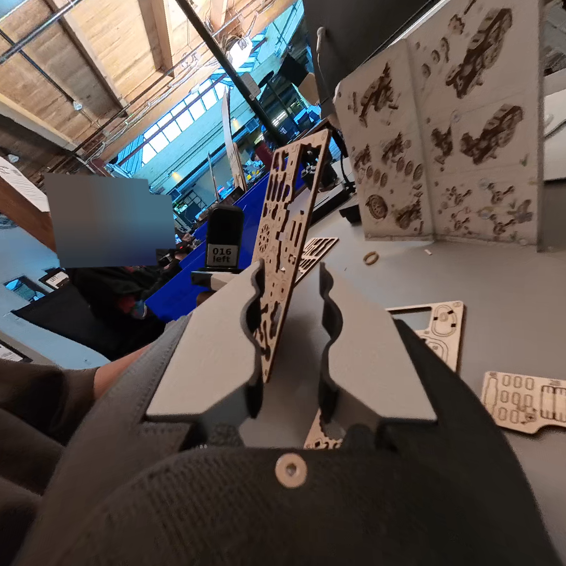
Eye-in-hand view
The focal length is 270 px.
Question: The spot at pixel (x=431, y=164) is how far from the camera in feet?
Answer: 0.7

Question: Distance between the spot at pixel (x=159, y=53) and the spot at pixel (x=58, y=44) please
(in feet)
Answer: 6.7

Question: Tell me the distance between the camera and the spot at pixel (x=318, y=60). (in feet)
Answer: 1.1

